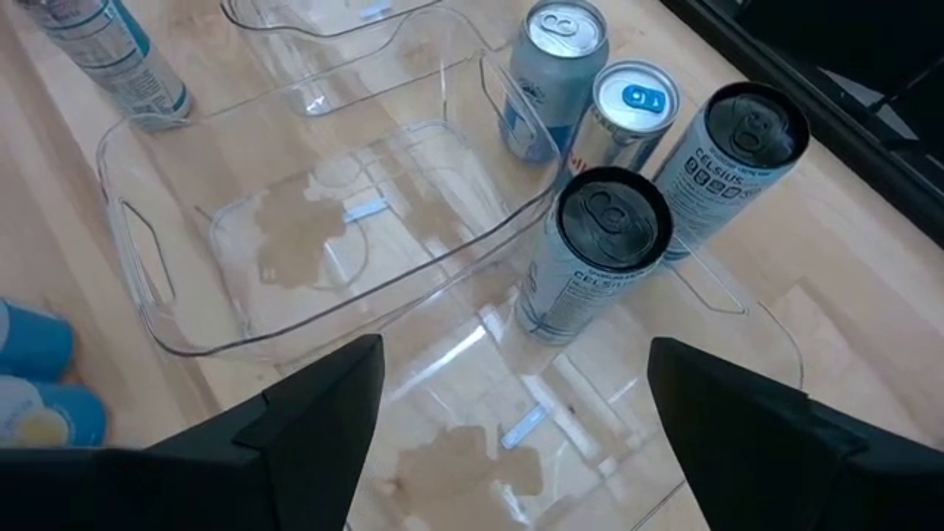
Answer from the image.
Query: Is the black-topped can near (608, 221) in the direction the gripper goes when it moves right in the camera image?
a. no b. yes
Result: b
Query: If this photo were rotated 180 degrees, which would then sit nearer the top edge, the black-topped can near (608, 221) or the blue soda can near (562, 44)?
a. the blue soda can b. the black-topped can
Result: b
